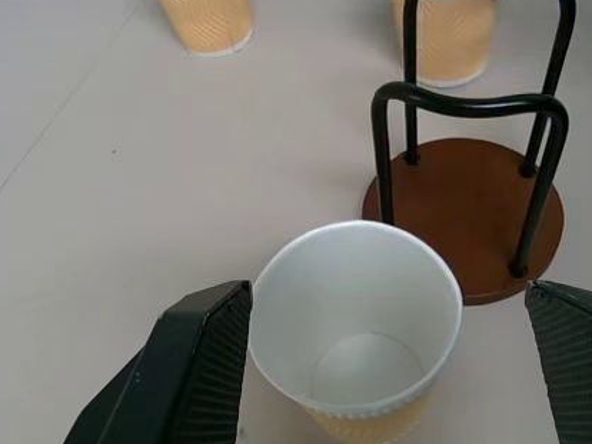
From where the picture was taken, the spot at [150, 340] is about 7 centimetres away.
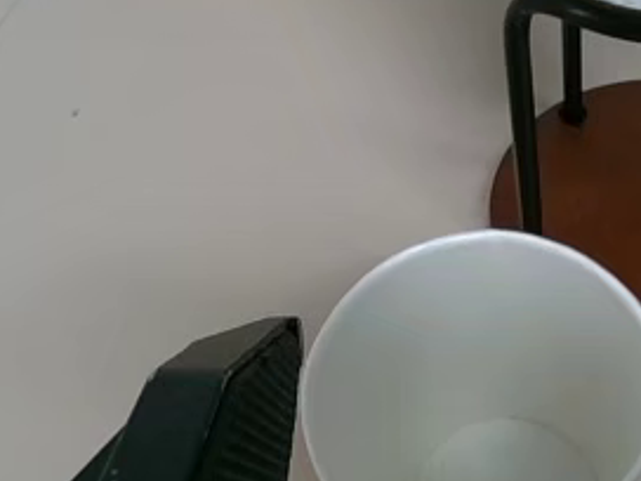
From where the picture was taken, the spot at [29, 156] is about 38 centimetres away.
